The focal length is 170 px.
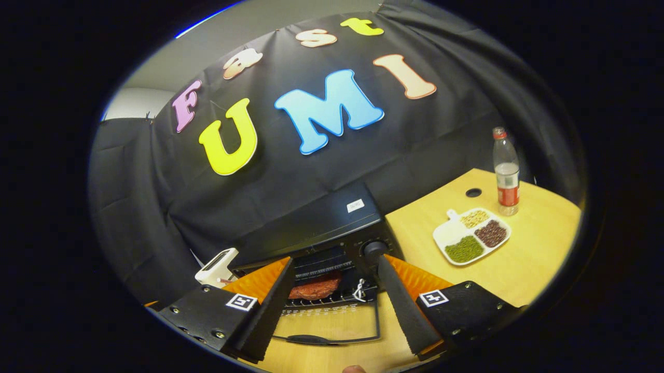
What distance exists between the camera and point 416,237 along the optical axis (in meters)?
0.381

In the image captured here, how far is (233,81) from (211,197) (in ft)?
2.154

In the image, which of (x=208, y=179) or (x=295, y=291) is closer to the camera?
(x=295, y=291)

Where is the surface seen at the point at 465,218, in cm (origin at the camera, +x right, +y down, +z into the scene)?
(31.7, 7.8, 30.7)

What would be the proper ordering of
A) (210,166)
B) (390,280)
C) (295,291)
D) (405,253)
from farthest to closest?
(210,166) → (405,253) → (295,291) → (390,280)

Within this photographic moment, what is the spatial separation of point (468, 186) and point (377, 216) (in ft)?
1.472

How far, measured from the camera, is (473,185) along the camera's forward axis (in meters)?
0.415

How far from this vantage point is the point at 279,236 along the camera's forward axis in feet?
1.082

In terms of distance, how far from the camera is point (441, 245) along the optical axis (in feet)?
0.931

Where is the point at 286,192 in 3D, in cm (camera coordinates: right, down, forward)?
(-17.6, 1.2, 60.9)

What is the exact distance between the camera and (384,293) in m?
0.261

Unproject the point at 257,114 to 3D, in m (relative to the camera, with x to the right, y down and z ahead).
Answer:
(-0.303, -0.339, 0.554)

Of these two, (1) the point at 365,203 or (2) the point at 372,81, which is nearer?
(1) the point at 365,203

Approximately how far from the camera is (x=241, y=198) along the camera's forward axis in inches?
25.38

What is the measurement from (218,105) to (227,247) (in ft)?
2.678

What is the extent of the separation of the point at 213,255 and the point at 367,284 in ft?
2.999

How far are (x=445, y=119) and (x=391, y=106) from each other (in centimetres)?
22.8

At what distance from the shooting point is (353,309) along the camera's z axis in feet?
0.743

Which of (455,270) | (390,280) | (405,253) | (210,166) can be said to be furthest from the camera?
(210,166)

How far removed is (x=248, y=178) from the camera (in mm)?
617

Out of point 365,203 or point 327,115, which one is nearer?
point 365,203

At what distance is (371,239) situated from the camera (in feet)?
0.730

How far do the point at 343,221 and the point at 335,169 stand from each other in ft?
1.095
